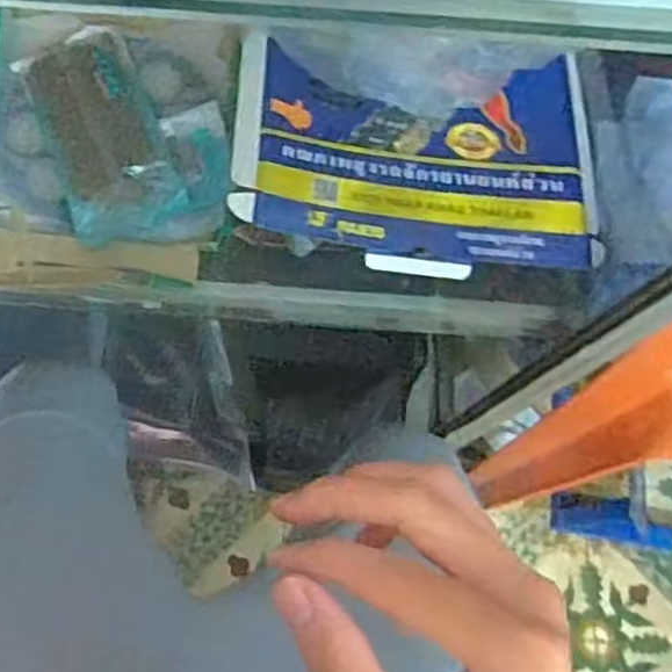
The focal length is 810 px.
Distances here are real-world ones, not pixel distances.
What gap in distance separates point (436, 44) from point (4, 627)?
21.44 inches

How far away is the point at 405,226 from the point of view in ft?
2.162

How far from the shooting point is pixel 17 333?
2.931 feet

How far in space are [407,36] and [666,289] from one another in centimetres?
27.5

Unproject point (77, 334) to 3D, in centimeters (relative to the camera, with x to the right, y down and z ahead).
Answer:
(-30.2, -0.2, 90.0)

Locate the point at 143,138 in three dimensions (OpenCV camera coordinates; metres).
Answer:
(-0.168, -0.171, 0.676)

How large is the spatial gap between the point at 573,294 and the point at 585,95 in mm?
174

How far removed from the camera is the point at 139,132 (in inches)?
26.59

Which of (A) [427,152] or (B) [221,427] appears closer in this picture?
(A) [427,152]

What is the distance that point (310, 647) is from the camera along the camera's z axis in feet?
0.902

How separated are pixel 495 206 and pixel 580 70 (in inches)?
6.44

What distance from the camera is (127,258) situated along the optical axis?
64.7 centimetres

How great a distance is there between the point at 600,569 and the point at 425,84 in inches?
27.61

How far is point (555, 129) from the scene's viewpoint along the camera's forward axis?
2.394 ft

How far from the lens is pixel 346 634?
27.3 cm

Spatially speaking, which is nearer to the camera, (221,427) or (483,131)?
(483,131)

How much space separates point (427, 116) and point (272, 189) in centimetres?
15.6

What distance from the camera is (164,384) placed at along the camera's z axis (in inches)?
36.78

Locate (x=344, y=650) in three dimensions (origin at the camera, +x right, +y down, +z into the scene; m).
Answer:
(0.001, 0.103, 0.272)

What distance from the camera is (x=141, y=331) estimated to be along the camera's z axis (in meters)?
0.919
